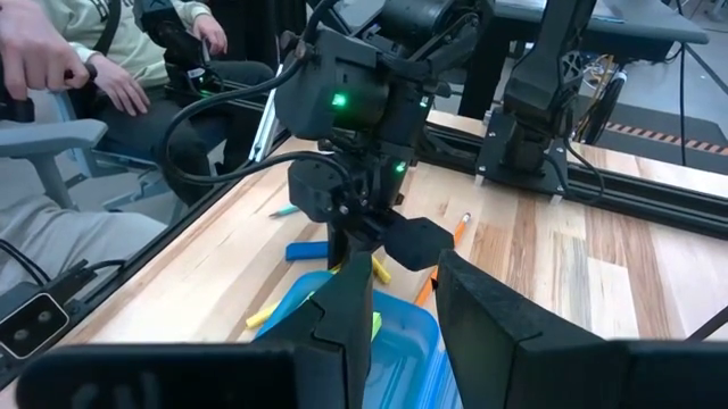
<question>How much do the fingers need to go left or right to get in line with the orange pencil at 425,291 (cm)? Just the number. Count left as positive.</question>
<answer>-5.1</answer>
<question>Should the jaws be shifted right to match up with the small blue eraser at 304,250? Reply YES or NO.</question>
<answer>NO</answer>
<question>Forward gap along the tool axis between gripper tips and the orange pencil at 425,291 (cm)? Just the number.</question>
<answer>24.1</answer>
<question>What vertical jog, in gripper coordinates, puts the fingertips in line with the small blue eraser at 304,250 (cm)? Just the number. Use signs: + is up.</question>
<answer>-14.0</answer>
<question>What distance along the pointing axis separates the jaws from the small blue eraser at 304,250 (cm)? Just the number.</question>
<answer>28.0</answer>
